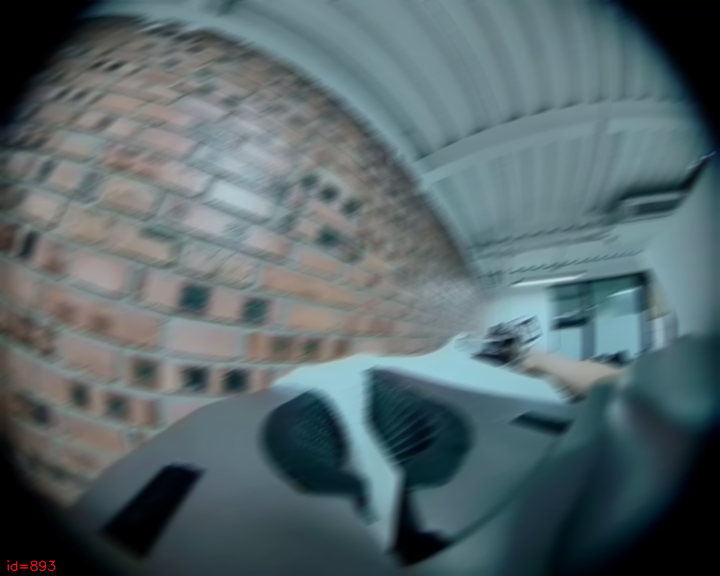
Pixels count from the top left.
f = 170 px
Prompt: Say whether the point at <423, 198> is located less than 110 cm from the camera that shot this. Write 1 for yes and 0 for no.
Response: 1

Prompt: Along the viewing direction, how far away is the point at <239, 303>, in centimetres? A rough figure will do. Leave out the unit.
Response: 24

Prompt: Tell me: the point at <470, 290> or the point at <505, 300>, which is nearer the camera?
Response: point at <470, 290>

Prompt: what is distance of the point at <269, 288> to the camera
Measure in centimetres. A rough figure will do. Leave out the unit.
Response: 28

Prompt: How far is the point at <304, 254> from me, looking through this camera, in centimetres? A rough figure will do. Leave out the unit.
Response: 33

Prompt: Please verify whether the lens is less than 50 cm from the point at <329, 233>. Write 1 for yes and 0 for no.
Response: 1

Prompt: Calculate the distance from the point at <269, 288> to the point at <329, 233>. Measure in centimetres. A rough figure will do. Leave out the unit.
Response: 19

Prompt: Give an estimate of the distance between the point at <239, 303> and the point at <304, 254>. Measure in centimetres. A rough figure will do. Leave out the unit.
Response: 15

